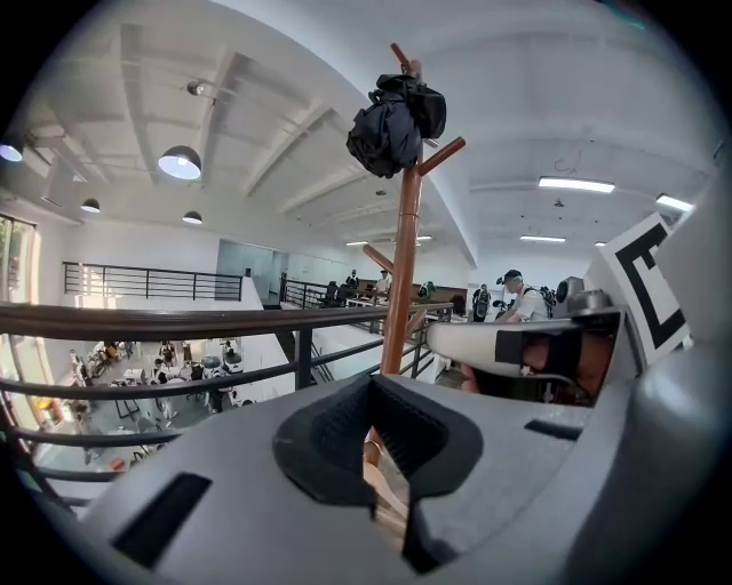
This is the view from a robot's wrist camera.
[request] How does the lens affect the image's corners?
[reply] The corners are dark because the wide fisheye view is roughly circular.
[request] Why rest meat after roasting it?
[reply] Resting helps the meat keep more of its juices when it is sliced.
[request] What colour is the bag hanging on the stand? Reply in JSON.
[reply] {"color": "black"}
[request] Which is further off, the point at 262,374 or the point at 254,230?
[reply] the point at 254,230
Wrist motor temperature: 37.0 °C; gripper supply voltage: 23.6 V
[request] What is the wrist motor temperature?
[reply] 37.0 °C
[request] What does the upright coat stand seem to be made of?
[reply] Brown wood
[request] How far would I have to move to get from the point at 215,350 to the rack @ 404,264 in a straight line?
[reply] 20.2 feet
[request] For my depth test, please say which of the rack @ 404,264 and the point at 215,350 is the farther object.
[reply] the point at 215,350
